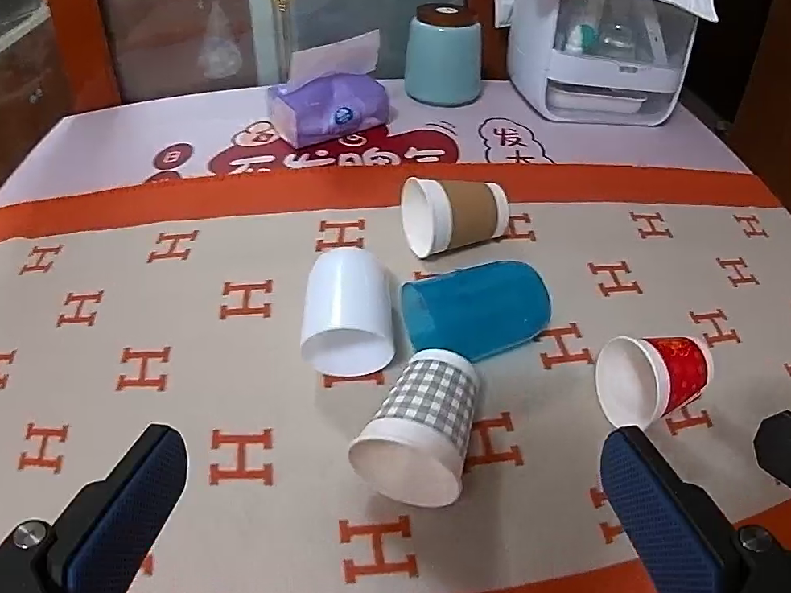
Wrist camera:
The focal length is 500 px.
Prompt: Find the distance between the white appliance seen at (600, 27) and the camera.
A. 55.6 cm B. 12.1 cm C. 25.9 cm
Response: A.

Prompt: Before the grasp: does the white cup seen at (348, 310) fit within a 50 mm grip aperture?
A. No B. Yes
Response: A.

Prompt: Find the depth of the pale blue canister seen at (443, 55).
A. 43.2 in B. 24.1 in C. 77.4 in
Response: B.

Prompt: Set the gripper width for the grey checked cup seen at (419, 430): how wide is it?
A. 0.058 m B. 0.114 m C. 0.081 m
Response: A.

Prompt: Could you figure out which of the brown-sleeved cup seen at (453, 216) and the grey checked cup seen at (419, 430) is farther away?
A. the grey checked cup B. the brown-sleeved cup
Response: B.

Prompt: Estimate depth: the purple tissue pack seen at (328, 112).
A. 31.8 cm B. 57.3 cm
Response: B.

